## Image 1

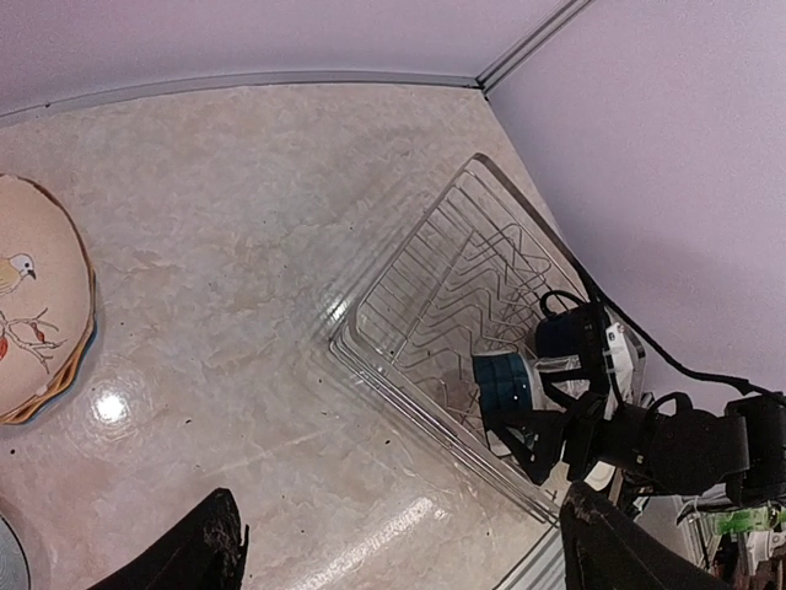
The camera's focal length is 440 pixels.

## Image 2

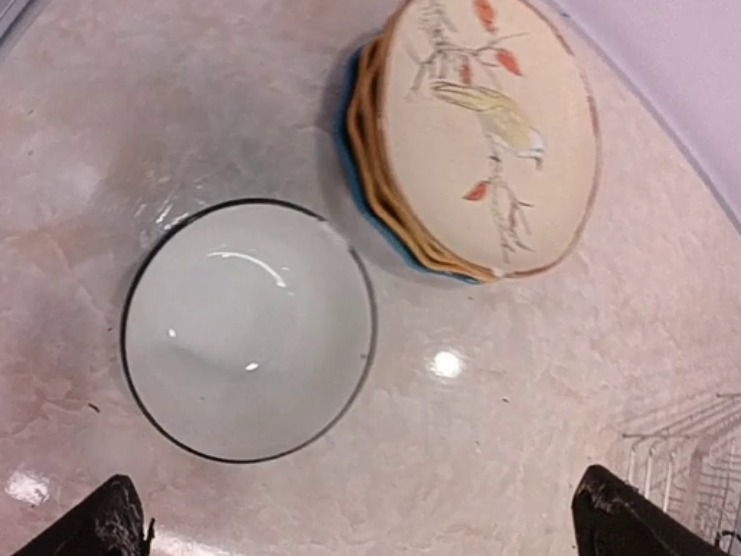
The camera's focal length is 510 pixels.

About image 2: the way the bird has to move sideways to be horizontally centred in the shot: left.
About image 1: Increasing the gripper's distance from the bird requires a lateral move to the right.
